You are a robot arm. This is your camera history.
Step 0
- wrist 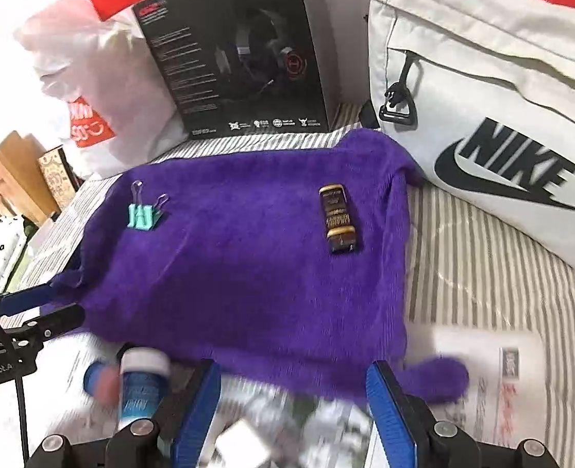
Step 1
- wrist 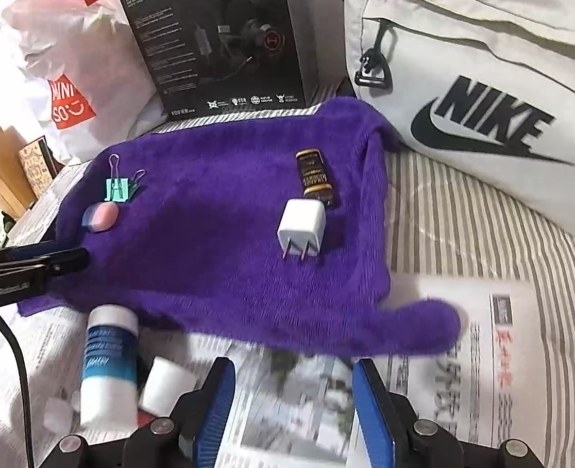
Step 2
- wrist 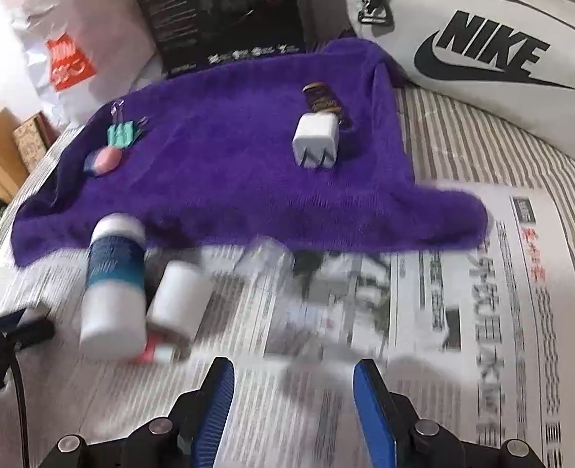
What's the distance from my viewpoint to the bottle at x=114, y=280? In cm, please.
14.2
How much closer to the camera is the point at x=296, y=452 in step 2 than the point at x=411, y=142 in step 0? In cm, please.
14.9
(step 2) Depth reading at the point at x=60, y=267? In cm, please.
22.7
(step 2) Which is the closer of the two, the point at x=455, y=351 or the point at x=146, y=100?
point at x=455, y=351
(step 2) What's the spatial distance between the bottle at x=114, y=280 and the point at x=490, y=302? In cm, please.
19.3
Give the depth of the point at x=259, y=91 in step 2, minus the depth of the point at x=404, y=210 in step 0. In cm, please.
7.4
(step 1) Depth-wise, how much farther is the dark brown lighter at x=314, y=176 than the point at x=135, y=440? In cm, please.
20.4
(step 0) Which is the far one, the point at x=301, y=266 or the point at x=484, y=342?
point at x=301, y=266
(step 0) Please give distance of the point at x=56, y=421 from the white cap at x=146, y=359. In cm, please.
15.5
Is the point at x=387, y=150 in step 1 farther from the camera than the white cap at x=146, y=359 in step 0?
Yes
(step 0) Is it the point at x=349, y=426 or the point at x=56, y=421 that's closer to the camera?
point at x=349, y=426
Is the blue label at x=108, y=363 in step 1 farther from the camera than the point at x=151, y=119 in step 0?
No
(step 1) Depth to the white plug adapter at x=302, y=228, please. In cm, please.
20.6
